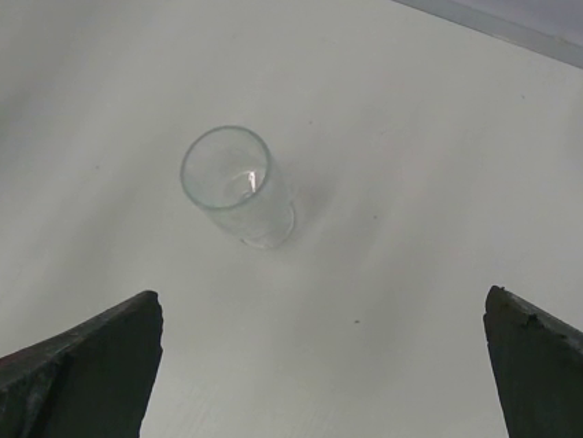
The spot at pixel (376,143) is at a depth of 499 mm.
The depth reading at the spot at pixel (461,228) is 454 mm.
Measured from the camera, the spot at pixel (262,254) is 484 mm away.
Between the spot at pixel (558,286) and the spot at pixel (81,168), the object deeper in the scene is the spot at pixel (81,168).
